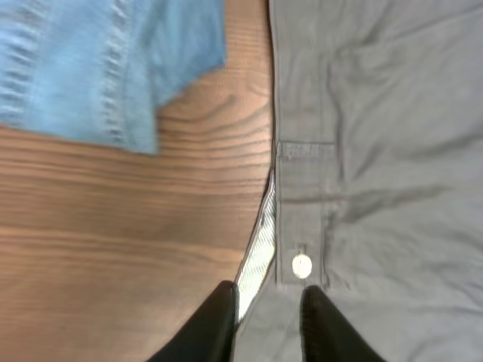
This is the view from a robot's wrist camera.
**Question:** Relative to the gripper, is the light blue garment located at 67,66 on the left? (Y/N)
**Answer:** Y.

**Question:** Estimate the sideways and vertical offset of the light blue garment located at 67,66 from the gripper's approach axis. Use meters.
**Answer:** Left: 0.126m and up: 0.048m.

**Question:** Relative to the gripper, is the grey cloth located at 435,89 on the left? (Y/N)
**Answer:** N.

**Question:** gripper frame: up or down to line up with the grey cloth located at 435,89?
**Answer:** Up.

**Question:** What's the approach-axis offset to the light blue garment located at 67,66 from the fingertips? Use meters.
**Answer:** Around 0.140m.

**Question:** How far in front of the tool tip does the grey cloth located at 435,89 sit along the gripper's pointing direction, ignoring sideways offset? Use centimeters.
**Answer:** Around 20.6cm.

